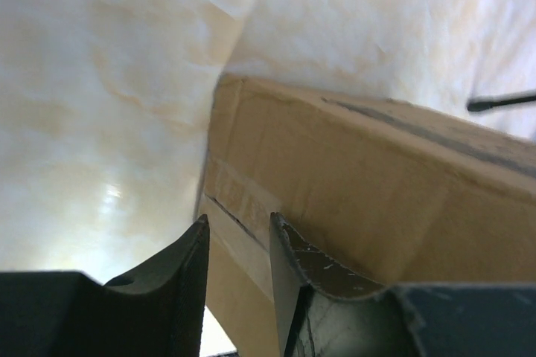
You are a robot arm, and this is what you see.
gap fingertips the box seen at (408,189):
7.3 cm.
